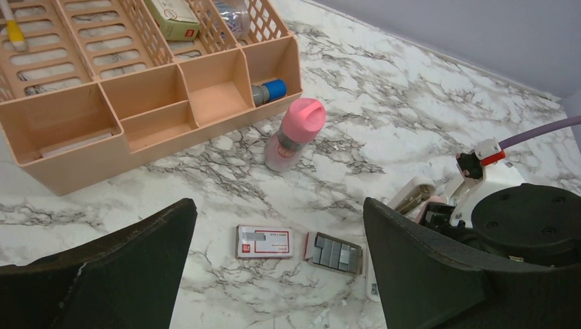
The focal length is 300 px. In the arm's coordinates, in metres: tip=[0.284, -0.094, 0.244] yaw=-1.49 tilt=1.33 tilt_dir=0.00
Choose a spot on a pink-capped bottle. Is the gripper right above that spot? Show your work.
Pink-capped bottle: pixel (305, 116)
Where the gripper would land: (220, 264)
Gap right in the image ≈ 0.056 m
Gap up in the image ≈ 0.130 m
Image right, in the arm's axes = (cos(yaw), sin(yaw)) = (cos(-1.49), sin(-1.49)) = (0.081, -0.997)
Image up, in the arm's axes = (-sin(yaw), cos(yaw)) = (0.997, 0.081)
Move = gap right · image right + gap up · image up = 0.056 · (0.081, -0.997) + 0.130 · (0.997, 0.081) = (0.134, -0.045) m
Target = tip + move = (0.284, -0.094) + (0.134, -0.045) = (0.418, -0.139) m
Length of the move = √(0.134² + (-0.045)²) = 0.141 m
Lined up (within 0.02 m)? 0.141 ≥ 0.02, so no
